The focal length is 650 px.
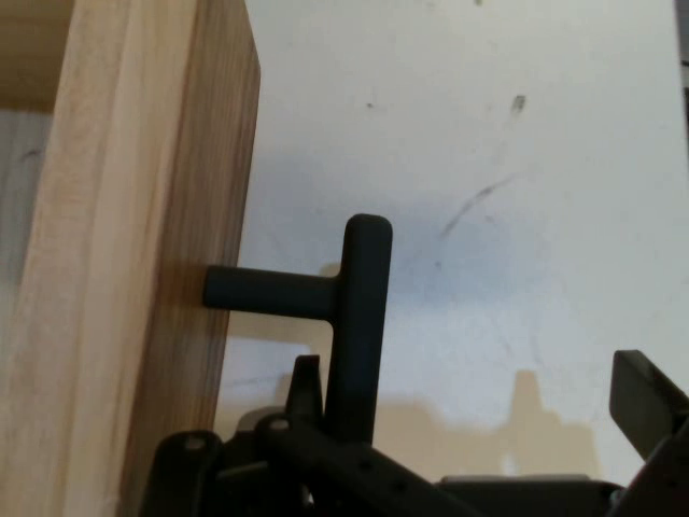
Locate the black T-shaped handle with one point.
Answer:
(361, 312)

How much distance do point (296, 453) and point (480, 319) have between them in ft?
0.52

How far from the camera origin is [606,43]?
28.3 cm

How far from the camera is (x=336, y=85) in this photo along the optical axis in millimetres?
280

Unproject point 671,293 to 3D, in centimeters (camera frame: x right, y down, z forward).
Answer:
(13.1, 1.4, 26.4)

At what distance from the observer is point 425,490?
0.328 ft

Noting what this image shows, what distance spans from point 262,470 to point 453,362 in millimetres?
149

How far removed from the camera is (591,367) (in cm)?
25.9

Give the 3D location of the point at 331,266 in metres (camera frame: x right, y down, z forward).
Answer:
(-0.006, 0.004, 0.266)

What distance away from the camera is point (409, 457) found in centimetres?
25.3

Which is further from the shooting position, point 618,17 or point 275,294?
point 618,17

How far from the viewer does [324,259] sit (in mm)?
266

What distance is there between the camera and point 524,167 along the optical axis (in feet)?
0.90

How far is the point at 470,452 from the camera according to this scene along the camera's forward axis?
253mm

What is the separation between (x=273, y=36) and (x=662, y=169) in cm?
17.4

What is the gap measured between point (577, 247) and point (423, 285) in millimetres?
65

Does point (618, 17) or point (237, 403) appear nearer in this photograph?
point (237, 403)

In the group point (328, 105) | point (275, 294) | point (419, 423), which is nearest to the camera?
point (275, 294)
